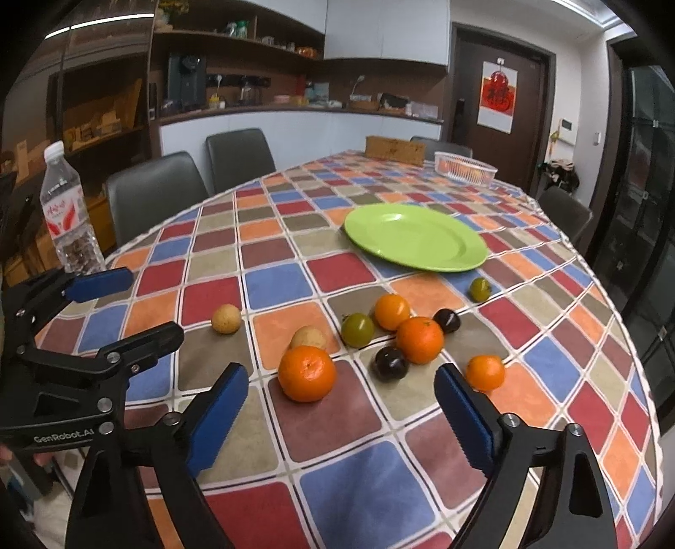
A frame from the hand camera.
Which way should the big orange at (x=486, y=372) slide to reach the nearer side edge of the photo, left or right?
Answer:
right
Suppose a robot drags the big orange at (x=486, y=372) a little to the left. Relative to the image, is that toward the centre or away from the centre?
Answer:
toward the centre
